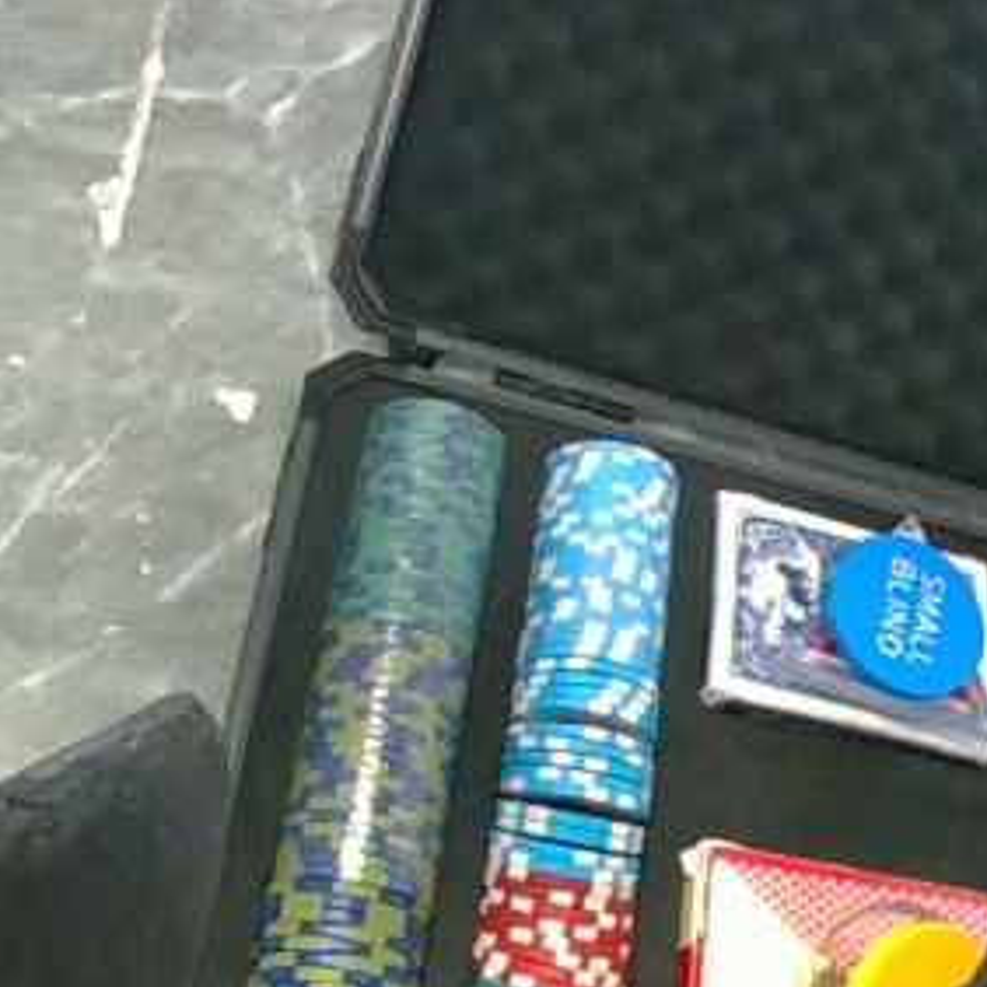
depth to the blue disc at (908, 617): 16.9 inches
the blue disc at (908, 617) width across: 1.9 inches
